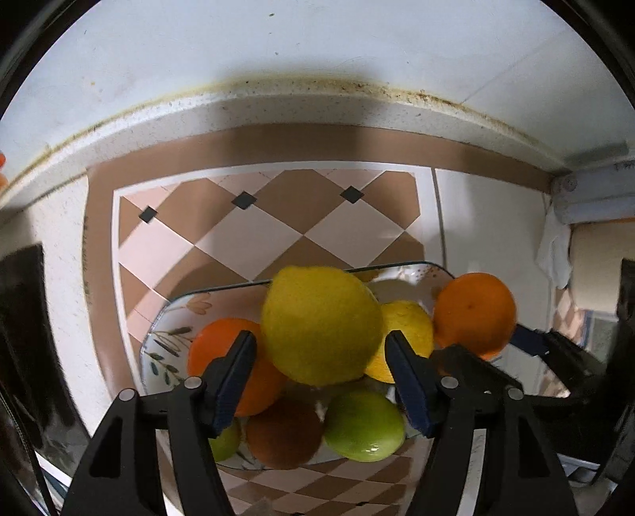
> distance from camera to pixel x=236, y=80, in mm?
120 mm
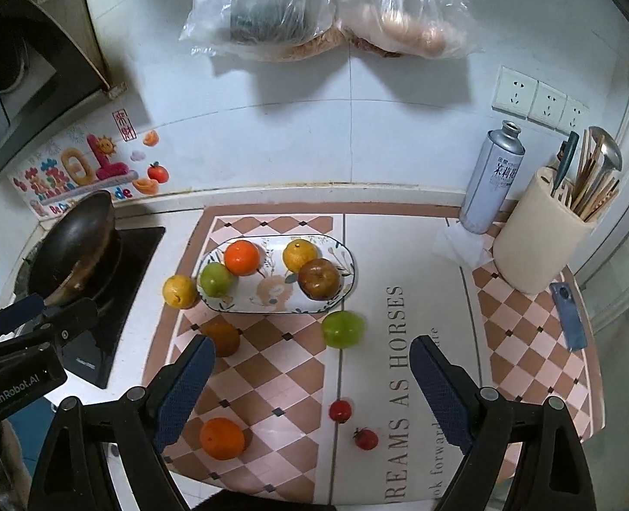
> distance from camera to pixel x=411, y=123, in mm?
420 mm
